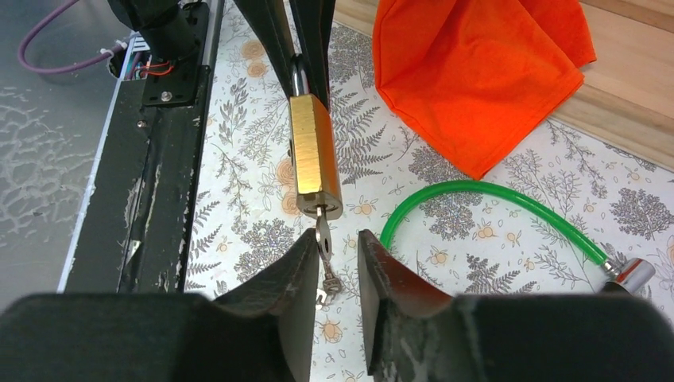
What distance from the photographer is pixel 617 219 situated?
14.39 inches

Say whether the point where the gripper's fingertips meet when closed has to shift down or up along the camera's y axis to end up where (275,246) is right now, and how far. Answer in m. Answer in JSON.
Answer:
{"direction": "down", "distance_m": 0.037}

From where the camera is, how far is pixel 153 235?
15.02 inches

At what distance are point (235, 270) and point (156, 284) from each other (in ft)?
0.277

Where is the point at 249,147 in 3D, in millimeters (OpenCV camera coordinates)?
(-112, -59, 426)

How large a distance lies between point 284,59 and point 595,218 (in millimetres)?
383

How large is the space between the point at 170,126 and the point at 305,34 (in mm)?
373

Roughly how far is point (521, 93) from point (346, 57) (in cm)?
23.2

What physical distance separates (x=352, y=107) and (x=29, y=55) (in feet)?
1.627

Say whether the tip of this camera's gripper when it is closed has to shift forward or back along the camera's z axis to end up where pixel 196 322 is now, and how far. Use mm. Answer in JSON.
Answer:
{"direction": "back", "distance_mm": 116}

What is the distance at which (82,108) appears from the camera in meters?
0.462

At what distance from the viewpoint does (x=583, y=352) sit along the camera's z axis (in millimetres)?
31

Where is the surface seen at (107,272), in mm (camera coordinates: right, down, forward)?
(-248, 83, 363)

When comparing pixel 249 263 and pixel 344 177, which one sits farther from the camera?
pixel 344 177

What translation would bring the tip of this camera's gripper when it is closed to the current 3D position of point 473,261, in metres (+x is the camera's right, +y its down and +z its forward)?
(0.138, 0.050, 0.205)

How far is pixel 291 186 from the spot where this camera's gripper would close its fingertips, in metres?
0.259

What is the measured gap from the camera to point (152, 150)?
1.406ft

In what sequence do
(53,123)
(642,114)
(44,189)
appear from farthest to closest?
(53,123) > (44,189) > (642,114)

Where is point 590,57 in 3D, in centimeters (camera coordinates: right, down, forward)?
(31.2, -17.1, 42.5)

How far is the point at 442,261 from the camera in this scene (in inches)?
14.01

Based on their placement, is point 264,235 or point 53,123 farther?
point 53,123

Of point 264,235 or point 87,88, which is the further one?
point 87,88

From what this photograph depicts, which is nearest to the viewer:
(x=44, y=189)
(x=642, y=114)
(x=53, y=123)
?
(x=642, y=114)

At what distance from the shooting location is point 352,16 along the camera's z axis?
0.493m

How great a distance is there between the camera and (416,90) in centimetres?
43.5

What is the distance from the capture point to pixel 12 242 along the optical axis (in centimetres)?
38.3

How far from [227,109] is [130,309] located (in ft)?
1.493
